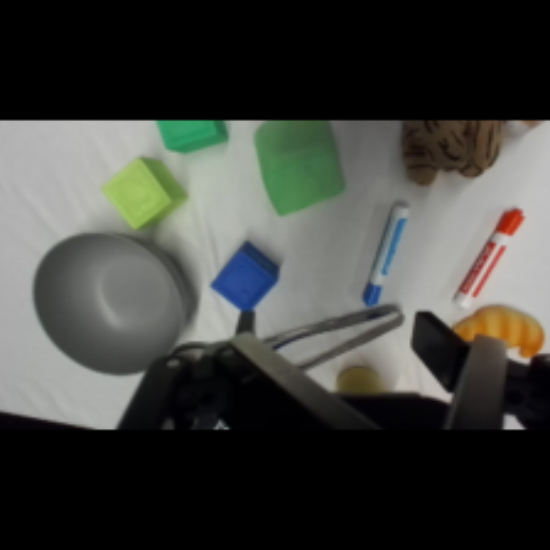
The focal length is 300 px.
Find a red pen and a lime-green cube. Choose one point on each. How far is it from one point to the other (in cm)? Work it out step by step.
Red pen: pixel (489, 254), depth ≈ 33.2 cm
Lime-green cube: pixel (143, 192), depth ≈ 30.9 cm
Difference in the image plane ≈ 38.2 cm
Depth difference = 33.2 − 30.9 = 2.3 cm
Total distance = √(difference in the image plane² + depth difference²) = √(38.2² + 2.3²) = 38.3 cm
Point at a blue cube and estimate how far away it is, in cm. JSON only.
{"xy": [246, 276], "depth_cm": 32.4}
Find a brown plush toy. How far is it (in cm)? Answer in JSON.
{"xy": [453, 148], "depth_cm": 27.5}
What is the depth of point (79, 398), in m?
0.437
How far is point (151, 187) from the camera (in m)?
0.307
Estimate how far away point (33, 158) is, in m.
0.349
